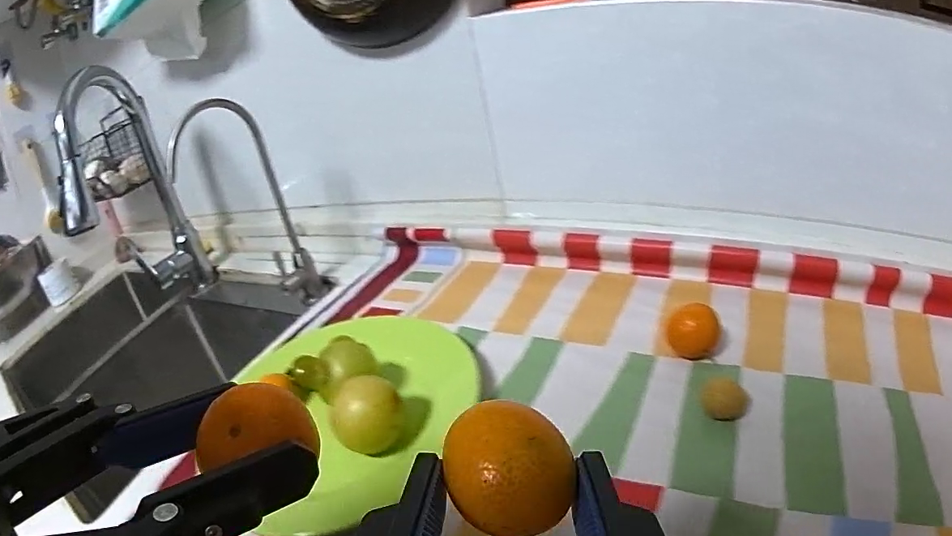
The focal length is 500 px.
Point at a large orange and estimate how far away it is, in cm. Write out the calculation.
Location: (507, 463)
Edge pixels: (443, 474), (574, 462)
Apparent size = √((574 - 443)² + (474 - 462)²) = 132 px
Actual size ≈ 3.1 cm
Distance = focal length · actual size / apparent size = 500 · 3.1 / 132 = 11.7 cm
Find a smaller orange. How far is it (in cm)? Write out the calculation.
Location: (692, 328)
Edge pixels: (686, 304), (700, 358)
Apparent size = √((700 - 686)² + (358 - 304)²) = 56 px
Actual size ≈ 3.9 cm
Distance = focal length · actual size / apparent size = 500 · 3.9 / 56 = 34.8 cm
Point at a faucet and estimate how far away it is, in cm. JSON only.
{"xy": [197, 259], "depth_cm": 64.6}
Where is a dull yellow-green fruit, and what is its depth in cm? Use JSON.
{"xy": [723, 397], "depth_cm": 28.7}
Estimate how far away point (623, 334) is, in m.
0.38
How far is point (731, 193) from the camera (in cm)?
38.9
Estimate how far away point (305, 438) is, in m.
0.14
